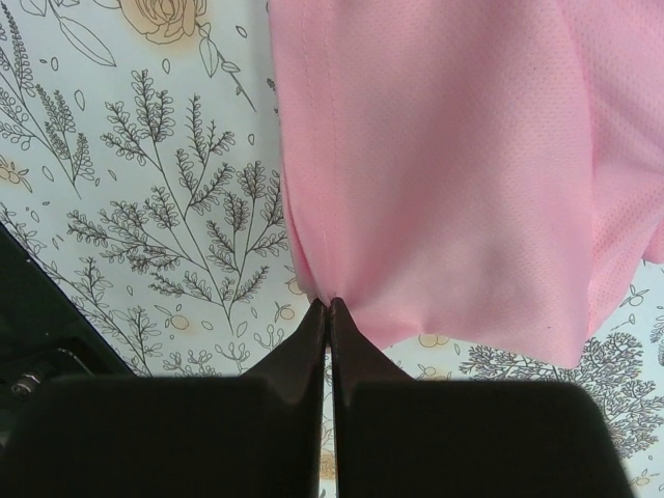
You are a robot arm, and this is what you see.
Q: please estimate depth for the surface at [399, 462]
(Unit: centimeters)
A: Maybe 2.9 centimeters.
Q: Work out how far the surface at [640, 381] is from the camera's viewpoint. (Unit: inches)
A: Roughly 8.1 inches from the viewpoint.
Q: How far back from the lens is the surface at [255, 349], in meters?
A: The camera is 0.208 meters from the surface at [255, 349].
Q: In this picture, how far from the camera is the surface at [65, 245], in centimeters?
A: Maybe 18.2 centimeters.
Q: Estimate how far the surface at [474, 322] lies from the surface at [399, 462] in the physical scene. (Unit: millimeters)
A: Around 157 millimeters.
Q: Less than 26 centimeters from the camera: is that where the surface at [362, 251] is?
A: yes
